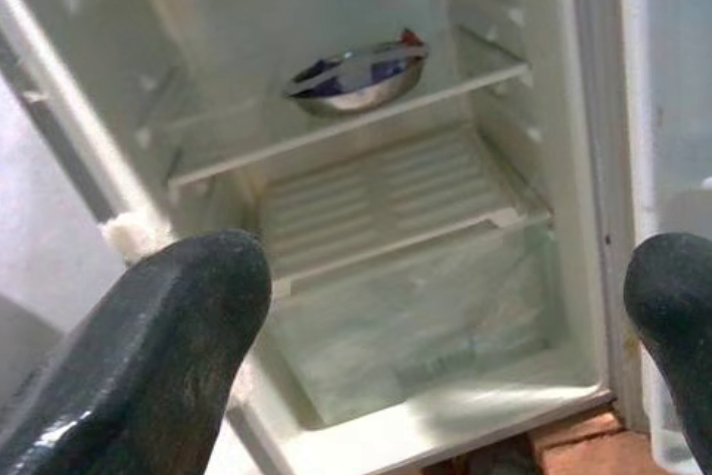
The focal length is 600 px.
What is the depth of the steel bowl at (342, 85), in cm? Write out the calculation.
Actual span ≈ 14.3 cm
Opposite edges: (295, 103), (427, 55)
Span in pixels = sqrt((427 - 295)^2 + (103 - 55)^2) = 140 px
Depth = focal length * actual span / span in pixels = 600 * 14.3 / 140 = 61.3 cm
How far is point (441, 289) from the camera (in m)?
0.730
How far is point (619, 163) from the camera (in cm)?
51.0
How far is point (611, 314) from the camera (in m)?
0.651
